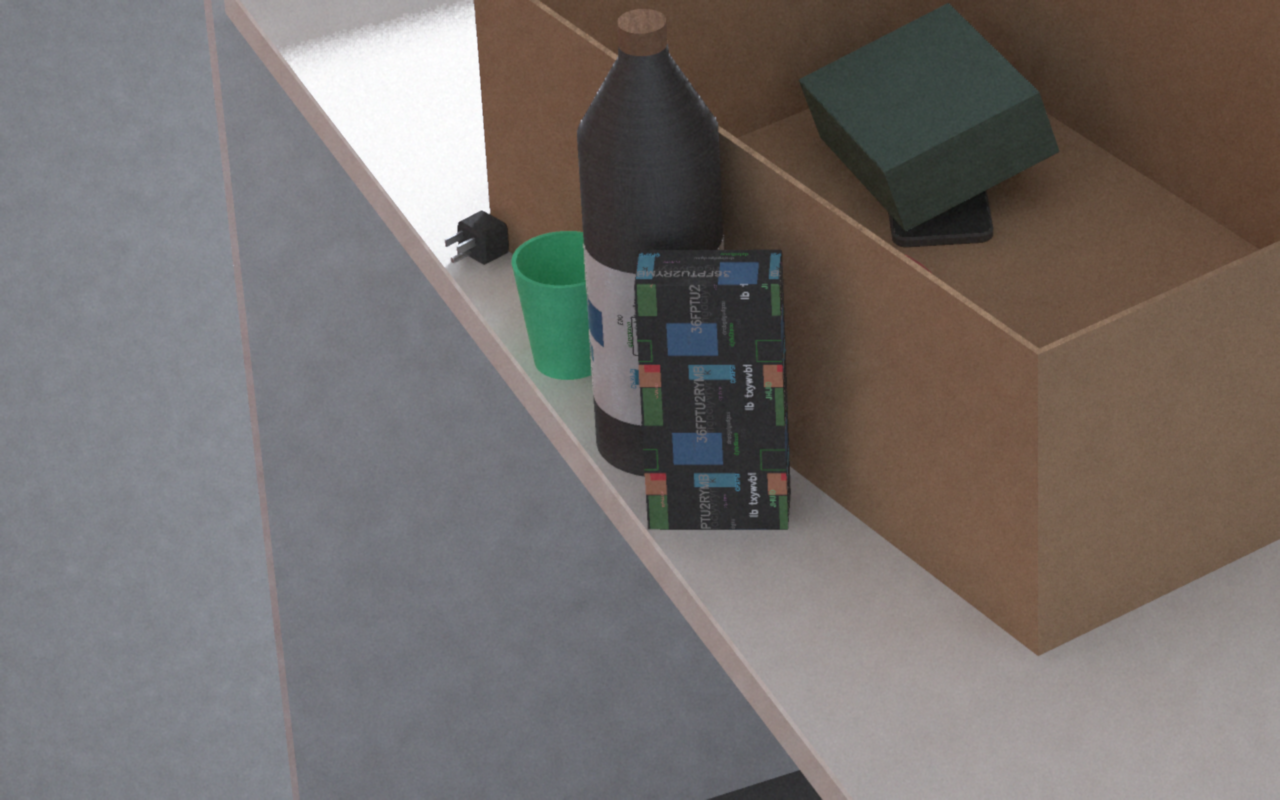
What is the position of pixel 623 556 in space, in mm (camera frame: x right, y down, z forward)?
(-14, 132, 4134)

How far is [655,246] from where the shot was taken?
3024 mm

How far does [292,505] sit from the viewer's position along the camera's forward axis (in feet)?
13.001

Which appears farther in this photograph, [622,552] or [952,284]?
[622,552]

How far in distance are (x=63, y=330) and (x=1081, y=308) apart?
194.1cm

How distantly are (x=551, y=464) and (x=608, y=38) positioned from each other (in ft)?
2.536

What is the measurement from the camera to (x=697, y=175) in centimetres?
300.9

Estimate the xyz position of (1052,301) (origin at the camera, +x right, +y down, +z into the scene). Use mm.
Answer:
(275, -66, 3265)

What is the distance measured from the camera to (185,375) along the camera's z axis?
490.7cm

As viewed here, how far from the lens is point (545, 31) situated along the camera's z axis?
3191 millimetres

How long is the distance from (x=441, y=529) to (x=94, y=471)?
82.6 centimetres

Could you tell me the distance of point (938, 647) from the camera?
2965 millimetres

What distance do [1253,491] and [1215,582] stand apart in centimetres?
6.1

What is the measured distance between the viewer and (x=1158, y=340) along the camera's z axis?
2.885 meters

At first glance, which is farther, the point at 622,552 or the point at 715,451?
the point at 622,552

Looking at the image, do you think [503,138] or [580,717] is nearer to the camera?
[503,138]

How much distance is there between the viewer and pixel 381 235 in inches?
152.02
